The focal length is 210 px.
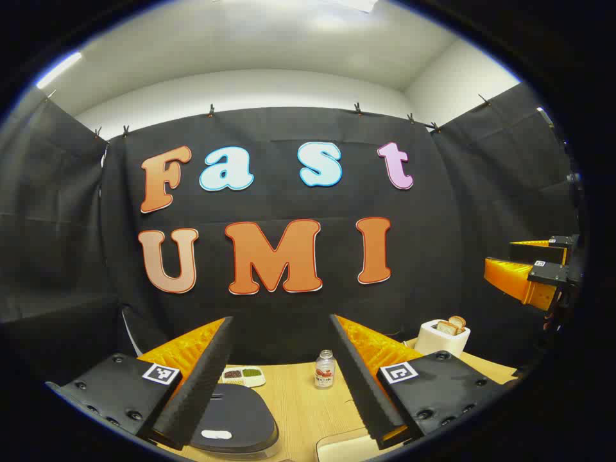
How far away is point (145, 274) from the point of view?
70.9 centimetres

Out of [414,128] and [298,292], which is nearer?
[298,292]

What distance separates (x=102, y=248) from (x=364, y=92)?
1.974 m

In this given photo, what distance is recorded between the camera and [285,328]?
2.332 feet

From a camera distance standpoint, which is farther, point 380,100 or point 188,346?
point 380,100

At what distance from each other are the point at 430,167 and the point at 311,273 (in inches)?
30.26

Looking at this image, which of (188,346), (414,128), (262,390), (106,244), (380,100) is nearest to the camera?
(188,346)

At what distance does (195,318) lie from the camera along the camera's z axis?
2.251ft

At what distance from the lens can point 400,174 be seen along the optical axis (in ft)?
2.604

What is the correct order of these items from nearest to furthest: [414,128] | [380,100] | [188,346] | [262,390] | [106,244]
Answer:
[188,346] < [262,390] < [106,244] < [414,128] < [380,100]

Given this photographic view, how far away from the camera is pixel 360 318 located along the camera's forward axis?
0.740 m

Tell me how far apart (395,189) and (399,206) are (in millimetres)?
82

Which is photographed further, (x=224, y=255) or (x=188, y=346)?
(x=224, y=255)

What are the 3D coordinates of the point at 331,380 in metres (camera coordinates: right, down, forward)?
(0.096, 0.516, 0.467)

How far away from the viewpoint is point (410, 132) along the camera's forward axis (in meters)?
0.827

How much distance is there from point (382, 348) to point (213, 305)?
2.568 ft

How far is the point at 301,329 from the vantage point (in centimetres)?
71.9

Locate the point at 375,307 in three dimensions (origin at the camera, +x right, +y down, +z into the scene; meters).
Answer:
(0.281, 0.341, 0.738)

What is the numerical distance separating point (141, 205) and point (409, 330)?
4.381 feet

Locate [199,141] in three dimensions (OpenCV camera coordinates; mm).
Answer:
(-483, -479, 764)

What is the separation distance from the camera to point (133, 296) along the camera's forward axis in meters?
0.670

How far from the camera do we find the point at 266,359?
2.272 feet

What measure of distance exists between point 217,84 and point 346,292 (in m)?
1.512
